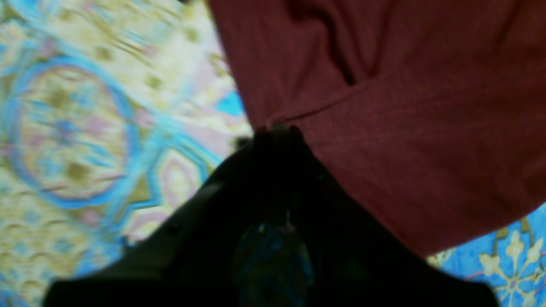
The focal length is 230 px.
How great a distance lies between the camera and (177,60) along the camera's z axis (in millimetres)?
128

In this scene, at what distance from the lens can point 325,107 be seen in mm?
121

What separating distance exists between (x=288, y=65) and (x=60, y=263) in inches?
7.39

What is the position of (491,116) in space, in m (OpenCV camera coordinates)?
(0.106, -0.020, 0.113)

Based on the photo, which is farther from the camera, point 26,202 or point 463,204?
point 26,202

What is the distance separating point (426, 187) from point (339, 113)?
0.06 meters

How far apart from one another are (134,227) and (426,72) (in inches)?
7.25

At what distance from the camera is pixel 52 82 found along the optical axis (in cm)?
13.5

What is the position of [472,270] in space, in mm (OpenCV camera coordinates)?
(110, 65, 129)

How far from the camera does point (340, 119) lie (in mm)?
121

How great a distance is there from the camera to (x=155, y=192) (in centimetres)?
13.7

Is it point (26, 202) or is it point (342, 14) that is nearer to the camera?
point (342, 14)

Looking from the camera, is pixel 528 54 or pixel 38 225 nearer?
pixel 528 54

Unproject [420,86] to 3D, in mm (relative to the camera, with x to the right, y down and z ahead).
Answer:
(72, -35, 116)

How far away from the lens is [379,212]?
12.3cm

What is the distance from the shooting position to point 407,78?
0.12m

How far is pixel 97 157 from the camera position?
13.7 centimetres

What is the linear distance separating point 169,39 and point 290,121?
0.265 ft

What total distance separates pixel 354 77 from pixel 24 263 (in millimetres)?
236

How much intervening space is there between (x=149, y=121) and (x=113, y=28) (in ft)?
0.18

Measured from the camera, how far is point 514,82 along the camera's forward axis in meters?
0.11
